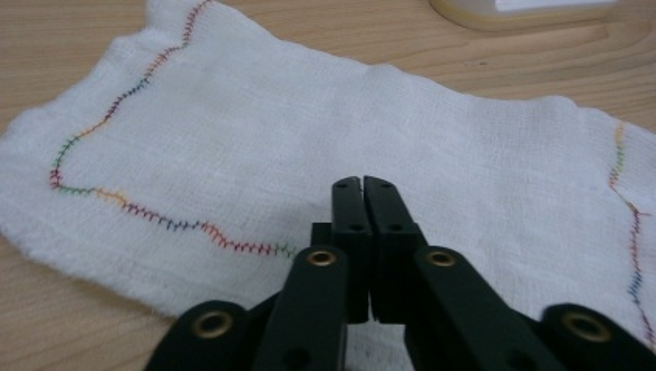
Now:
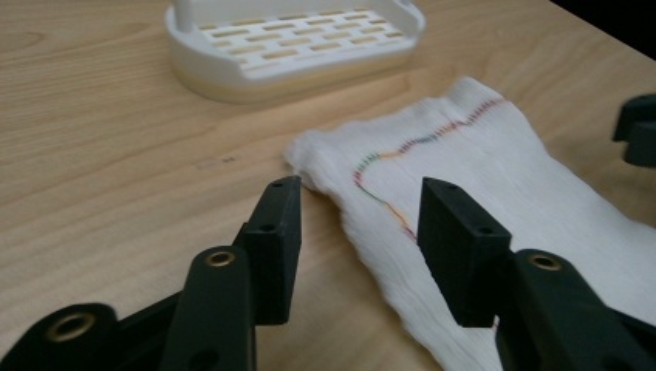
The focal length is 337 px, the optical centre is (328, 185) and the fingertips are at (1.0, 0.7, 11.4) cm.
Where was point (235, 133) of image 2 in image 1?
[482, 48]
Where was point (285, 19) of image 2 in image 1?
out of view
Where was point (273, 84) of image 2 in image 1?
[509, 17]
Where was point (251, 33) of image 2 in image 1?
out of view
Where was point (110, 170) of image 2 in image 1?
[414, 57]
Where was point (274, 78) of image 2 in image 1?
[513, 11]
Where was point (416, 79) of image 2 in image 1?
[614, 30]
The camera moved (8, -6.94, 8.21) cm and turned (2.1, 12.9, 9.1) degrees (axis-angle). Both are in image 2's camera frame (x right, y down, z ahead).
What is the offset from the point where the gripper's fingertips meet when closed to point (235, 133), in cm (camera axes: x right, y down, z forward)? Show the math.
In image 1: (482, 48)
Lens distortion: small
Corrected for the turn = (482, 48) rotated by (-2.1, -12.9, -9.1) degrees = (376, 55)
Shift in x = 376 − 235 = 141 px
Pixels from centre = 376 − 328 = 48 px
Depth = (focal length × move right − pixels from centre × move ahead) ÷ shift = (337 × 8 − 48 × 8.21) ÷ 141 = (2696 − 394.08) ÷ 141 = 2301.92 ÷ 141 = 16.3 cm
Right of the camera = (x − centre x) × depth ÷ focal length = (235 − 328) × 16.3 ÷ 337 = -4.5 cm
Down from the camera = (y − centre y) × depth ÷ focal length = (133 − 185) × 16.3 ÷ 337 = -2.5 cm
From the fingertips = (right, down, depth) − fingertips = (-4.5, -2.5, 16.3) − (1.0, 0.7, 11.4) = (-5.5, -3.2, 4.9) cm
Would the fingertips close on that exact spot? no
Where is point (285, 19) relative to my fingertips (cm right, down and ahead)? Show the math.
In image 1: out of view, so can't triangulate
Estimated depth ≈ 21.4 cm
Right of the camera ≈ -2.8 cm
Down from the camera ≈ -10.7 cm
From the fingertips = (right, down, depth) − fingertips = (-2.8, -10.7, 21.4) − (1.0, 0.7, 11.4) = (-3.8, -11.4, 10.0) cm
Would the fingertips close on that exact spot? no
